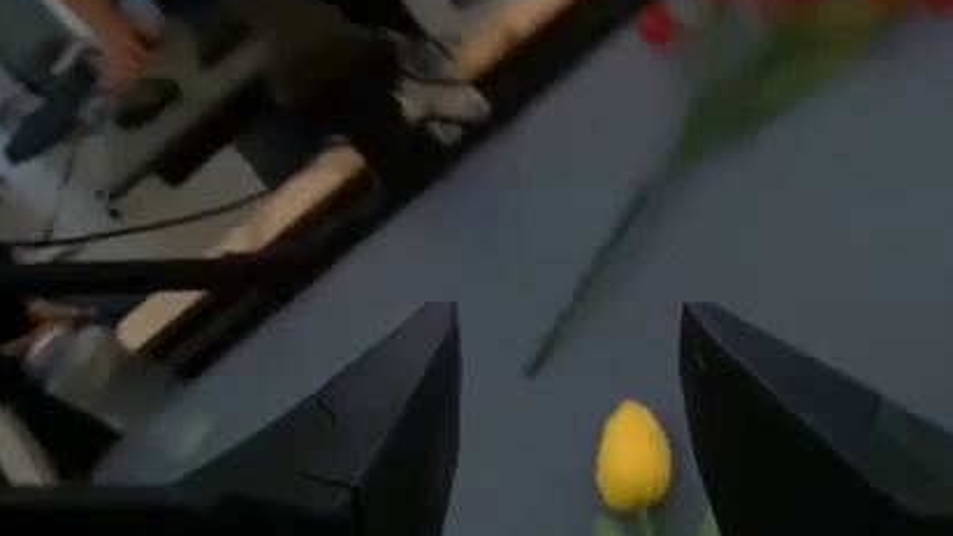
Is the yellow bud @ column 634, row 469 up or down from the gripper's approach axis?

down

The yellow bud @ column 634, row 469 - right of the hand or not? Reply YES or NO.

YES

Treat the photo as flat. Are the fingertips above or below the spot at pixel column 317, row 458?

above

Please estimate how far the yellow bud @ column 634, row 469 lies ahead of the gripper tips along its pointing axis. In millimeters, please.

approx. 173 mm

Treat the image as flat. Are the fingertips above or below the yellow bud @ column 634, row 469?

above

